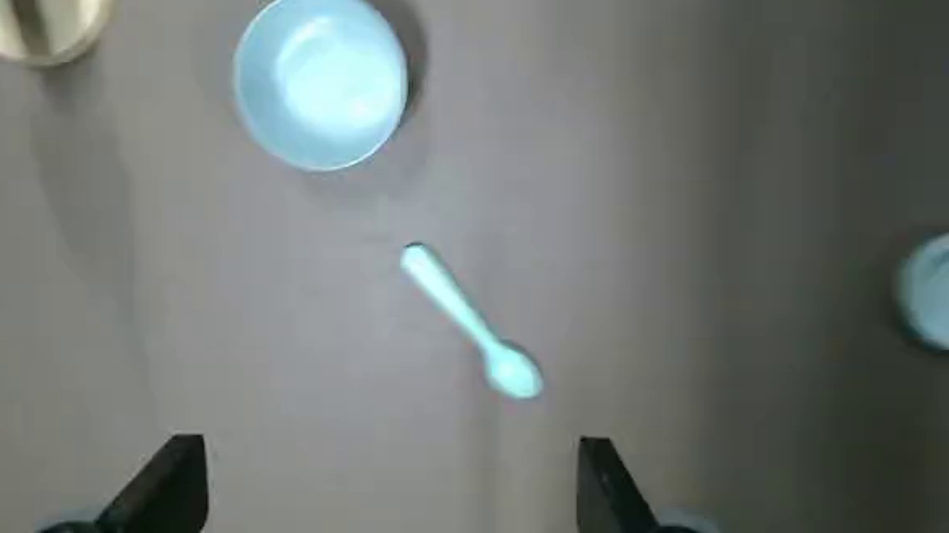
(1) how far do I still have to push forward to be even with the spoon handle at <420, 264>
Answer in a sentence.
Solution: The forward distance from the fingertips along the tool axis to the spoon handle at <420, 264> is 0.349m.
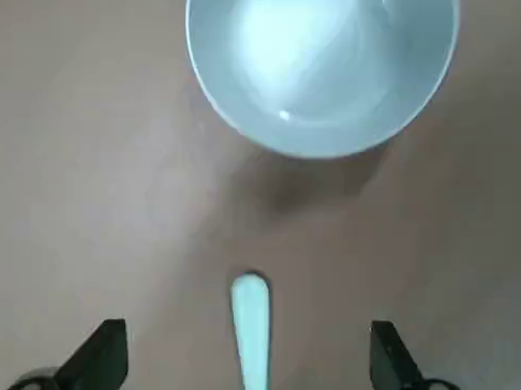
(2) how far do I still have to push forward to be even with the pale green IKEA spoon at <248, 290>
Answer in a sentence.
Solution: The forward distance from the fingertips along the tool axis to the pale green IKEA spoon at <248, 290> is 0.095m.
